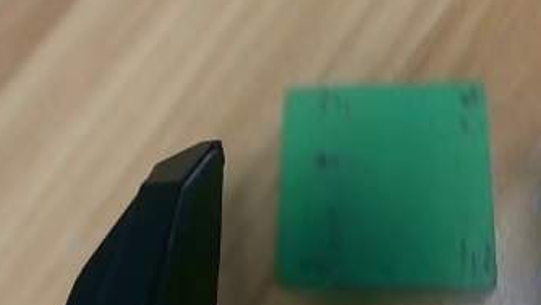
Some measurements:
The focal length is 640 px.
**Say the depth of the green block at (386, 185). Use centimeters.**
Maybe 12.2 cm.

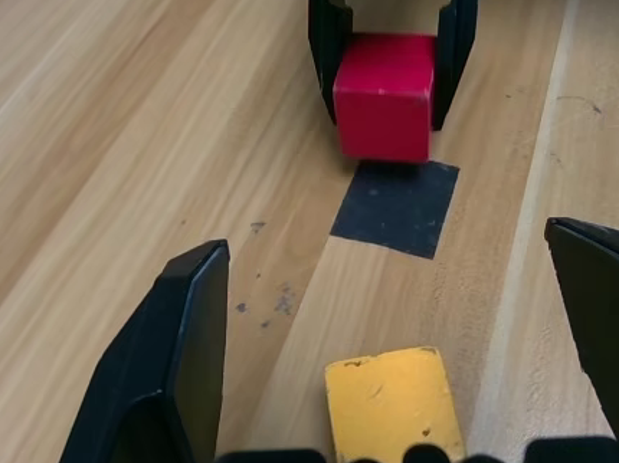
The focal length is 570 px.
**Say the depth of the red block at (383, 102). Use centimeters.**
Maybe 23.8 cm.

